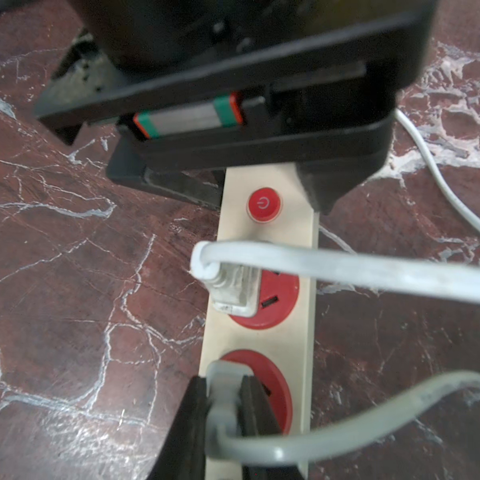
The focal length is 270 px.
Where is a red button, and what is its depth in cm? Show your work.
Pixel: (265, 201)
Opposite edges: (264, 187), (264, 222)
Apparent size = 222 − 187 = 35 px
True size ≈ 1.6 cm
Distance = focal length × true size / apparent size = 270 × 1.6 / 35 = 12.3 cm
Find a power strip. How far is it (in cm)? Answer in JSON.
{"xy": [281, 342], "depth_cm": 10.9}
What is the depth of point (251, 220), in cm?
13.0
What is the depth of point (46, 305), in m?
0.154
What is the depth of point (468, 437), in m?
0.134
